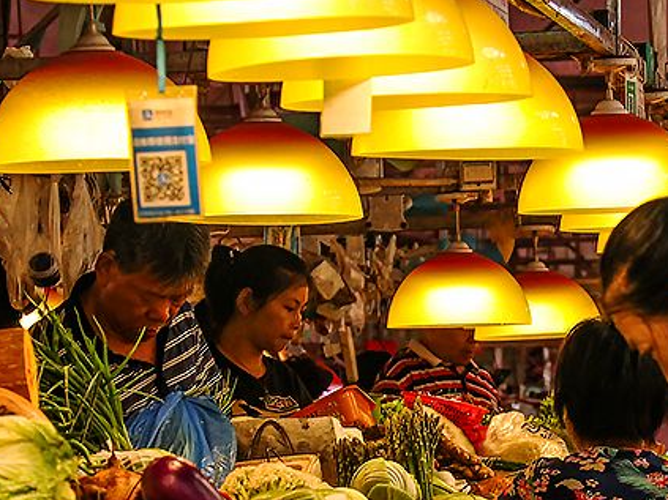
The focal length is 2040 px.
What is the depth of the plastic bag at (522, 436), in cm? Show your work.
Edges: (486, 433), (567, 450)
Actual size: about 32.5 cm
Apparent size = sqrt((567 - 486)^2 + (450 - 433)^2) = 83 px
Depth = focal length * actual size / apparent size = 2040 * 32.5 / 83 = 798.8 cm
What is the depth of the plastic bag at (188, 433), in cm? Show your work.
Edges: (127, 418), (234, 466)
Actual size: about 29.1 cm
Apparent size = sqrt((234 - 127)^2 + (466 - 418)^2) = 117 px
Depth = focal length * actual size / apparent size = 2040 * 29.1 / 117 = 507.4 cm
